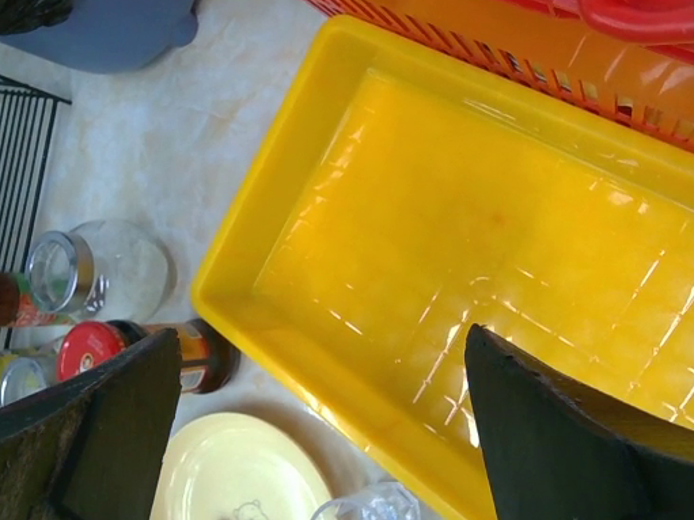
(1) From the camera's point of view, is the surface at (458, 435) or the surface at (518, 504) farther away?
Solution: surface at (458, 435)
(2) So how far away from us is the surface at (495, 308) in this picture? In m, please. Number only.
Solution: 0.373
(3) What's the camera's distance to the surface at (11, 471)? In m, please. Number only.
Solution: 0.068
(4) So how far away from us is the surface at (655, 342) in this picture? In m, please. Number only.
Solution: 0.328
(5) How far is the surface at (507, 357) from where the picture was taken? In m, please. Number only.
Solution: 0.117
